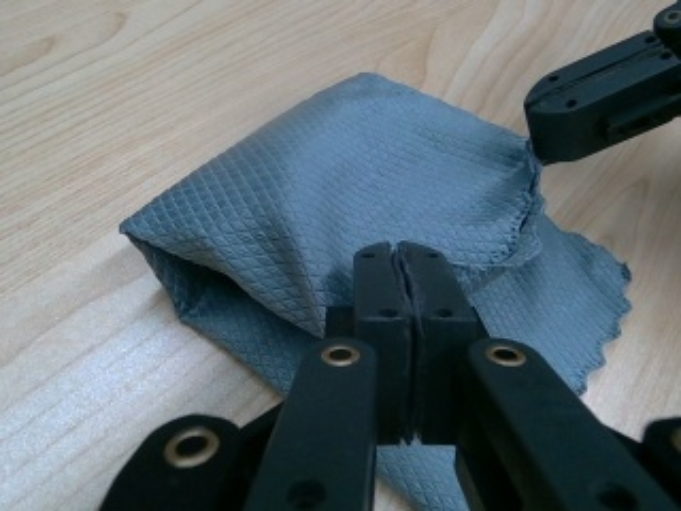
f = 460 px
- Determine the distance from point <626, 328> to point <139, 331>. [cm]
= 16.8
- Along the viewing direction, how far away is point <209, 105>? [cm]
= 19.0
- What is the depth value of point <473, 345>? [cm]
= 7.0
